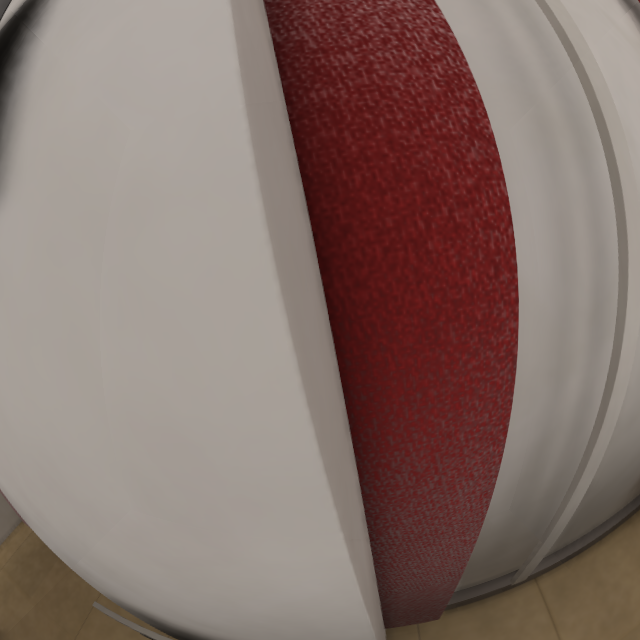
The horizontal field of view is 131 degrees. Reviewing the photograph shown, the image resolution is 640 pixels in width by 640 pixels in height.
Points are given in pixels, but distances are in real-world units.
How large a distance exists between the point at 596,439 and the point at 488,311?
1.216ft

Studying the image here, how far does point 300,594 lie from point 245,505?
11.3cm

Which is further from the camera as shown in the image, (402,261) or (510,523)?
(510,523)

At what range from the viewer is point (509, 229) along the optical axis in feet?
0.620

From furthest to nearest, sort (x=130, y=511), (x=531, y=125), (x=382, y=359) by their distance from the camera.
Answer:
(x=531, y=125) > (x=382, y=359) > (x=130, y=511)

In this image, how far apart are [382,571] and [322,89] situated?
62.6 centimetres

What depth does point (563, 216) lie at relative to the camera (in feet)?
0.948

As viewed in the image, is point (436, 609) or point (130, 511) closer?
point (130, 511)

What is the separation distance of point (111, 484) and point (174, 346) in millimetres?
112

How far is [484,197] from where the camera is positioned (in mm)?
185

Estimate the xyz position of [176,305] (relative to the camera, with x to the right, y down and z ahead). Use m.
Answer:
(-0.043, -0.004, 0.076)

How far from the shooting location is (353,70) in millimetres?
164

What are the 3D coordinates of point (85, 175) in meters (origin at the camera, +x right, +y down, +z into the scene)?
(-0.084, -0.052, 0.066)

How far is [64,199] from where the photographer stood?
0.068 m

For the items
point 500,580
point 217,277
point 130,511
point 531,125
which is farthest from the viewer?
point 500,580

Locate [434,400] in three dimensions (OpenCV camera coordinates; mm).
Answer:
(103, 73, 232)

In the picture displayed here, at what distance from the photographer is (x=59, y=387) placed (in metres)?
0.091

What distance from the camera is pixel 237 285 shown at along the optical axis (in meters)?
0.073

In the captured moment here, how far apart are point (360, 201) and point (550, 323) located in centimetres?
36.8

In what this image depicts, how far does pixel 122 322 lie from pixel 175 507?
95mm

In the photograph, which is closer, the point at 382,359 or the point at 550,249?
the point at 382,359

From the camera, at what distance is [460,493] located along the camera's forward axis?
26.4 cm

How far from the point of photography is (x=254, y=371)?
0.080 meters
